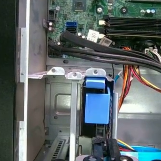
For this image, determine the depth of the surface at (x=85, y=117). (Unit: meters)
It's about 0.165 m away.
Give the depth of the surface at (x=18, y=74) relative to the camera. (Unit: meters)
About 0.155 m from the camera.
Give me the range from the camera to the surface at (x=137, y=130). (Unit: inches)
The surface at (x=137, y=130) sits about 12.6 in away.
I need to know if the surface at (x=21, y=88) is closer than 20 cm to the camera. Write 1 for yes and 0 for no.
1
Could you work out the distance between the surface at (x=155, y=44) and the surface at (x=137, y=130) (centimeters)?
It's about 14.7 cm.
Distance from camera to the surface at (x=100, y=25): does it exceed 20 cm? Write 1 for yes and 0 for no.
1
